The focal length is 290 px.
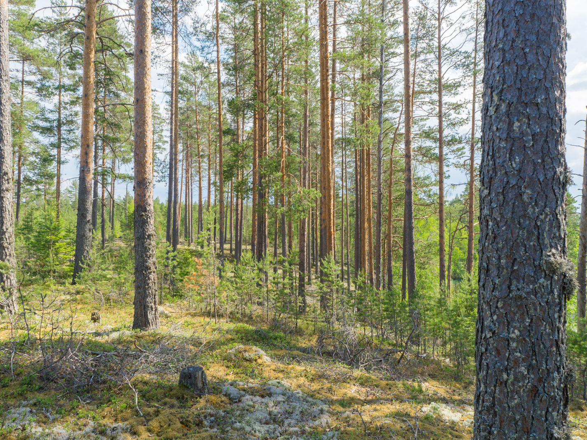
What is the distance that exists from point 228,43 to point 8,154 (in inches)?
451

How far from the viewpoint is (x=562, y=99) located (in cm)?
206

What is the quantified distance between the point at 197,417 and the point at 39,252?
1168 centimetres

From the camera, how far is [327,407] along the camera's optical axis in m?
3.95

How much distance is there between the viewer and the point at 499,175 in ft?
6.81

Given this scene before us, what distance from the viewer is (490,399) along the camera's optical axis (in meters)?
2.05

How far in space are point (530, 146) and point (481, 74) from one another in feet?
48.6

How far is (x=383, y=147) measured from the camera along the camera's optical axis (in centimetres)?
1670

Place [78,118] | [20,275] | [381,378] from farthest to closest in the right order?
[78,118] → [20,275] → [381,378]

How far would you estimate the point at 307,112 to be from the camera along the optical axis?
44.9ft

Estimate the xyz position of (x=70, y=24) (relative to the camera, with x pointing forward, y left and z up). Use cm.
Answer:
(909, 720, 631)

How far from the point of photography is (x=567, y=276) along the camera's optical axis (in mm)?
1945

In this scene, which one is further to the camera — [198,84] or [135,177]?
[198,84]

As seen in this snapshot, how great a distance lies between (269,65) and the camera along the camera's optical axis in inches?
485

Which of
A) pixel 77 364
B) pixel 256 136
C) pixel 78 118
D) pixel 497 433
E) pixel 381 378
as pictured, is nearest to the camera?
pixel 497 433

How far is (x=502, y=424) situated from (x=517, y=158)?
1.80 m

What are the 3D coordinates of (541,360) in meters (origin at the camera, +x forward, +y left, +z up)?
(1.94, -1.60, -0.91)

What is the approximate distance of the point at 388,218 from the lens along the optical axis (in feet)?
49.4

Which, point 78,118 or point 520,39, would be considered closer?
point 520,39

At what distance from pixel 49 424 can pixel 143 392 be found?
99 centimetres

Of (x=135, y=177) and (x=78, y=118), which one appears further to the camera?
(x=78, y=118)

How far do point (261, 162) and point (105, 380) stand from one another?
8324 millimetres

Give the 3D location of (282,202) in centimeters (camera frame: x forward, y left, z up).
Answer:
(1492, 60, 92)
